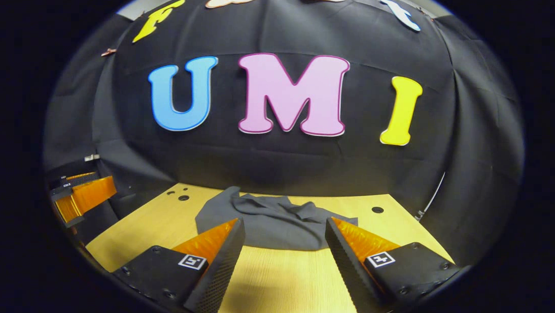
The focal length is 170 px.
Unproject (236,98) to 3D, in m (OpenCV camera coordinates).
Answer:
(-0.137, -0.214, 0.490)

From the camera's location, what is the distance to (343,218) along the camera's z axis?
20.14 inches

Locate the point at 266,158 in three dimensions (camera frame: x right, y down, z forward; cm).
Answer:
(-4.2, 0.8, 60.0)

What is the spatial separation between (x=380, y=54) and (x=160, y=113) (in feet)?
2.84

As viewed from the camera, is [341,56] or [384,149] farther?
[384,149]

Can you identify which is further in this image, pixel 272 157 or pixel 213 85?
pixel 272 157

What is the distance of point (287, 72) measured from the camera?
0.44 meters

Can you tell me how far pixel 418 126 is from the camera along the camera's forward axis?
1.547ft

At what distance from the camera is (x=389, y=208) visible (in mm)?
551

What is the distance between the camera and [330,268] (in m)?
0.30

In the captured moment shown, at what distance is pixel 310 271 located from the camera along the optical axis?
0.30m

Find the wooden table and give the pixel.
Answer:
(282, 289)

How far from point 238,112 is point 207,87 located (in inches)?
6.00

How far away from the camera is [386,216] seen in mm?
495

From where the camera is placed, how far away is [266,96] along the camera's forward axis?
480 millimetres

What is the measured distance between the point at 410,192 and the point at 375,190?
218 millimetres

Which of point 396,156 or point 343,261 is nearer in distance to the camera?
point 343,261

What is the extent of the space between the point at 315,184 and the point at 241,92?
493mm
